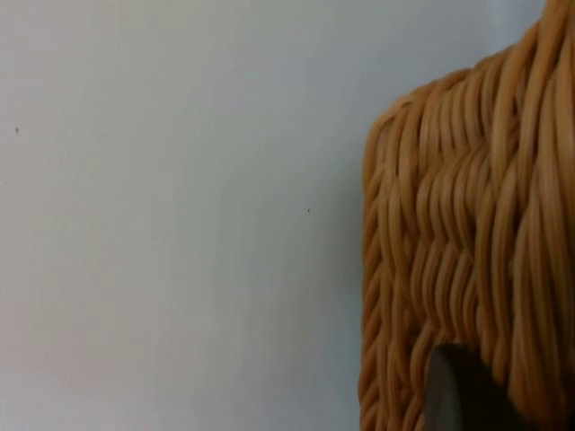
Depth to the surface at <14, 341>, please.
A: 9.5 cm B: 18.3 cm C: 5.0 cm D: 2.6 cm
B
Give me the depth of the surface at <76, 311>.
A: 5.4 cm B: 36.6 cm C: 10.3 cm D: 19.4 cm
D
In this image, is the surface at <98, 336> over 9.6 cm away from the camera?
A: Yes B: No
A
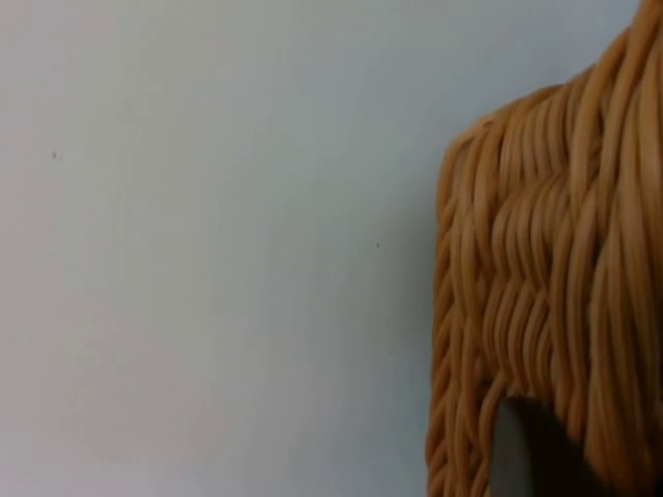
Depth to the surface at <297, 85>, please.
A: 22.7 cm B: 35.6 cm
A
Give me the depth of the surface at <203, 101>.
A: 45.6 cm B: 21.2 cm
B
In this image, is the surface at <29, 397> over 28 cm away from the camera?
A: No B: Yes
A
